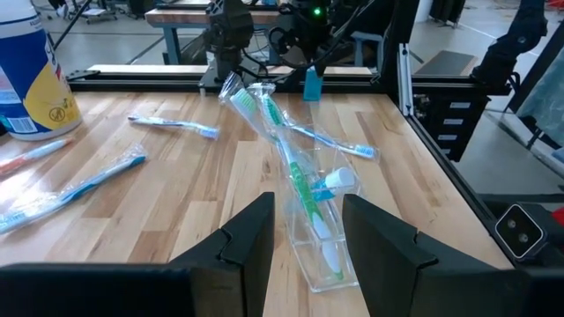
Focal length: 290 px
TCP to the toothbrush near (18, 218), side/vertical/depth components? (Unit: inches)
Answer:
12.4 inches left / 4.6 inches down / 7.3 inches forward
